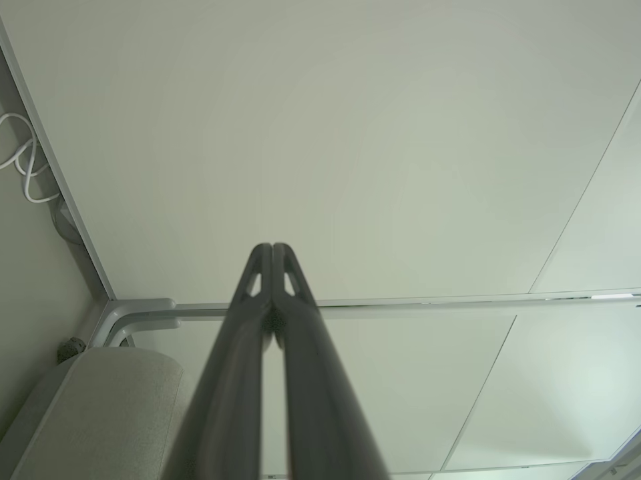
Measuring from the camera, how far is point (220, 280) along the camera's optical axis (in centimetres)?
86.0

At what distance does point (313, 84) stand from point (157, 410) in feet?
2.200

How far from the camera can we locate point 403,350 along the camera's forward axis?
1.059m

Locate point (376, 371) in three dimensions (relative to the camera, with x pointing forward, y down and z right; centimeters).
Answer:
(111.2, 42.9, 18.2)

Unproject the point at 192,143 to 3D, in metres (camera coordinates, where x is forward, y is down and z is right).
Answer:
(0.639, -0.199, -0.261)

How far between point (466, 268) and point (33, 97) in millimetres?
1060

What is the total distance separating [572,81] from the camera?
26.05 inches

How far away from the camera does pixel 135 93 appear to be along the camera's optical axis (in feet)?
1.865

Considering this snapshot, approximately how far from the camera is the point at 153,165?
65.3 centimetres

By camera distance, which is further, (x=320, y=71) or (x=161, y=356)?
(x=161, y=356)

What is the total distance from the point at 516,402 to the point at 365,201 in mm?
1052

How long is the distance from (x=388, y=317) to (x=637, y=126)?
0.703m

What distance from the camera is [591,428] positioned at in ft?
4.806

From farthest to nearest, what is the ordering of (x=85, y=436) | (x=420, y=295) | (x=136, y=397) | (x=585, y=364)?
(x=585, y=364)
(x=420, y=295)
(x=136, y=397)
(x=85, y=436)

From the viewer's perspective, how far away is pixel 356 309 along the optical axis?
953 millimetres

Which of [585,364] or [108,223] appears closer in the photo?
[108,223]

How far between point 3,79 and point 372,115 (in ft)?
2.450

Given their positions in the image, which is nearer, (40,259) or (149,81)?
(149,81)

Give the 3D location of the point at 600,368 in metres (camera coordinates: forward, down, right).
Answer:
(1.192, 0.435, 0.943)

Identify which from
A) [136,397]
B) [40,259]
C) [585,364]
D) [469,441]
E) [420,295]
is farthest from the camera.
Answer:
[469,441]

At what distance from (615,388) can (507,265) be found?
82.9 cm

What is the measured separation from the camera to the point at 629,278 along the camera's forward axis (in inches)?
39.88

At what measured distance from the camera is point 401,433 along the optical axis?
136.1cm
